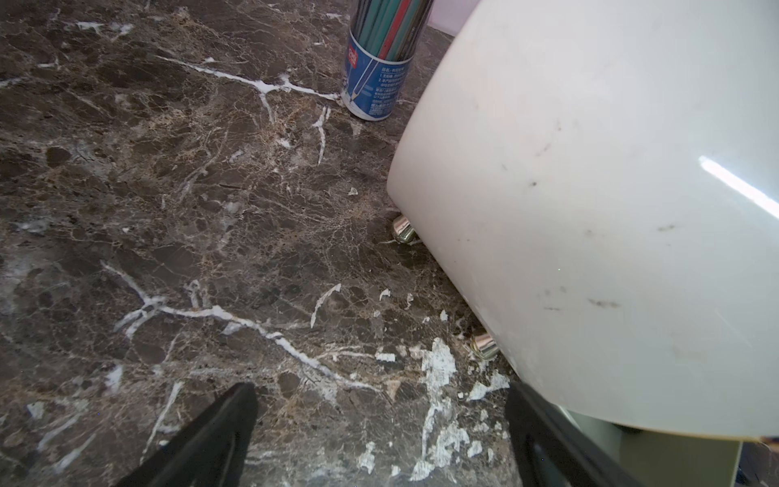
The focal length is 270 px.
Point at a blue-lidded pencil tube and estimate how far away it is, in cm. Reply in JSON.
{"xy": [388, 22], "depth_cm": 22.0}
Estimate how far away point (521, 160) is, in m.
0.11
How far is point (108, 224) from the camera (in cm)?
21.4
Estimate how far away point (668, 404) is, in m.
0.11
